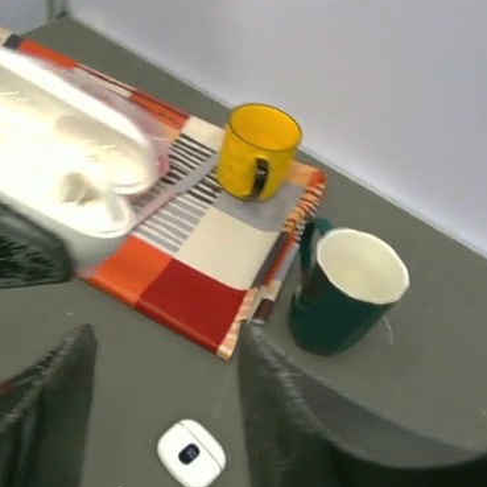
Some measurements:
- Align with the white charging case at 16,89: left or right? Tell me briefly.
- Going by the photo, left.
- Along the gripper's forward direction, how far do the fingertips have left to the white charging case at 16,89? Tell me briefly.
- Approx. 1.9 in.
